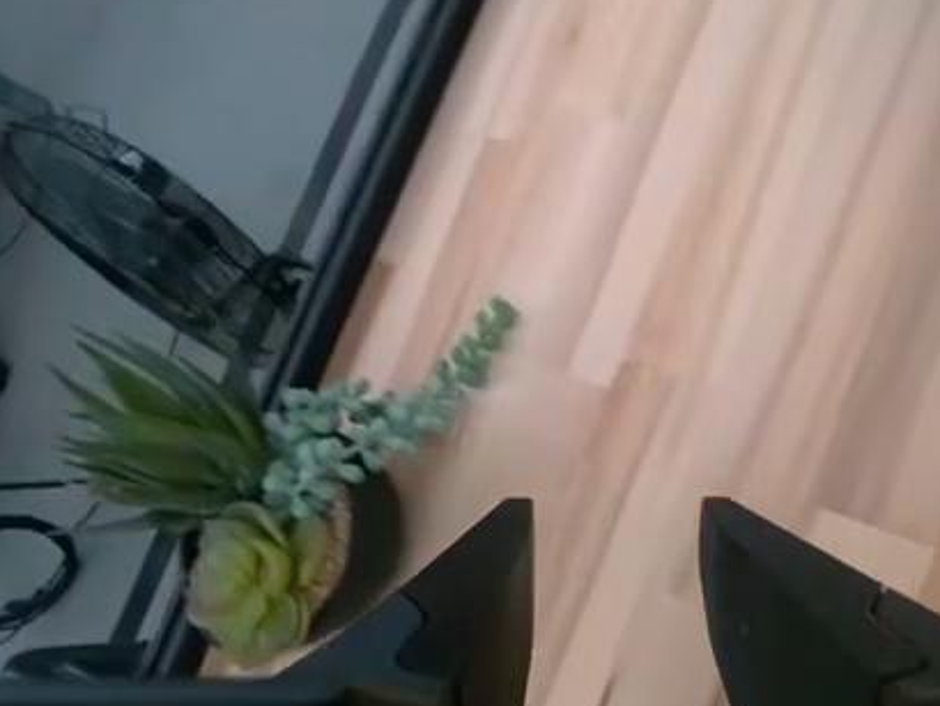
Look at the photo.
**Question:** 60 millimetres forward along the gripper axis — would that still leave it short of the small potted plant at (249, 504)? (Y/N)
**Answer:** Y

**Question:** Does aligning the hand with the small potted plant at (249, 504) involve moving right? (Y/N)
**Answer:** N

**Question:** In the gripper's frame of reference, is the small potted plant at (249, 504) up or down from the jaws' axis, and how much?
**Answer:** 75 millimetres down

